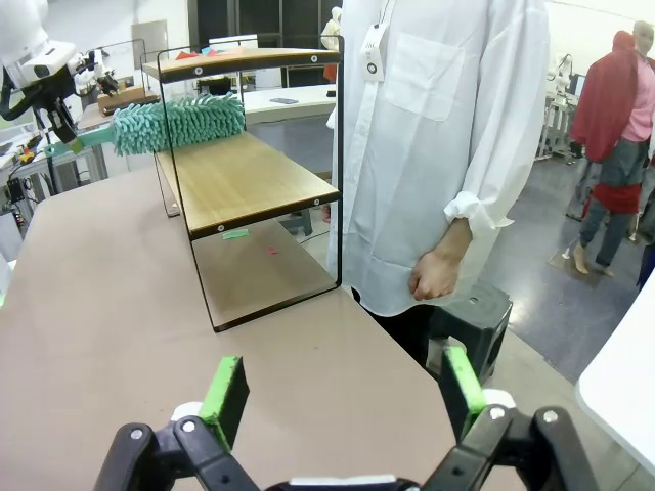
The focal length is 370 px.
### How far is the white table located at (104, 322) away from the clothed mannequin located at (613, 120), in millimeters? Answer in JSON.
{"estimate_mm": 2233}

